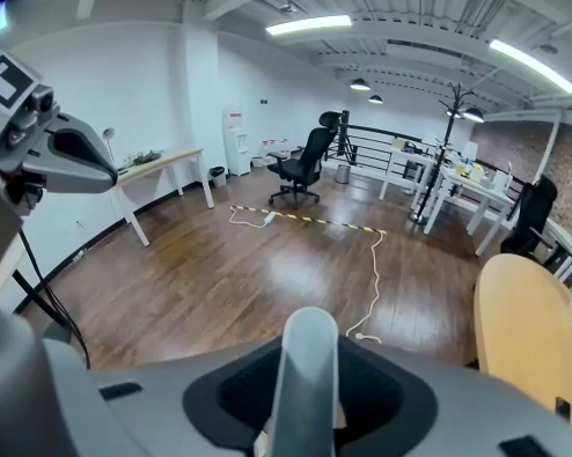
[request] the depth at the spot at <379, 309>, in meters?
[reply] 0.983
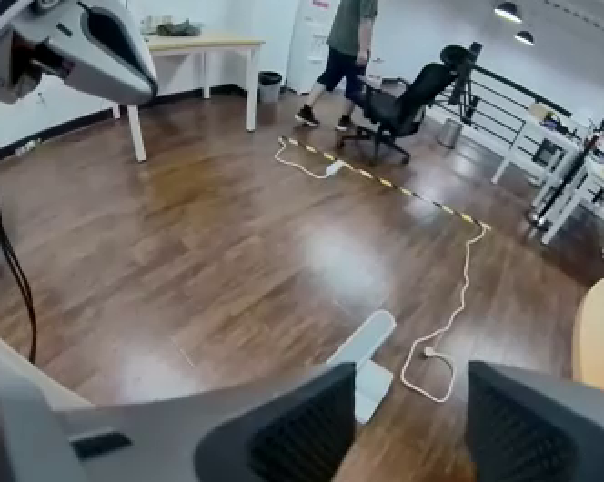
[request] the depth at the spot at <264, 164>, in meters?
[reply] 1.998
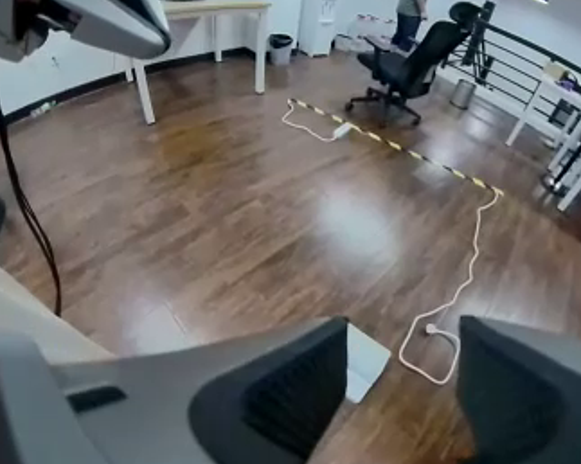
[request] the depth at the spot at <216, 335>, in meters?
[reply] 1.060
